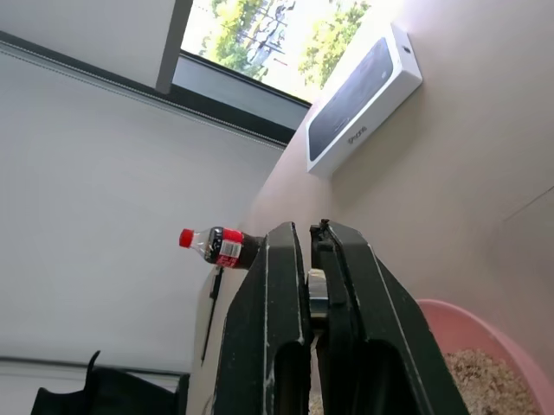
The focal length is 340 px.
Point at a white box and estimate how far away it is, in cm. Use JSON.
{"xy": [385, 77], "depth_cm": 34.7}
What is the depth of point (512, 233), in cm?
21.3
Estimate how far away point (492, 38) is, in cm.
27.0
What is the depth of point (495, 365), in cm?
18.8
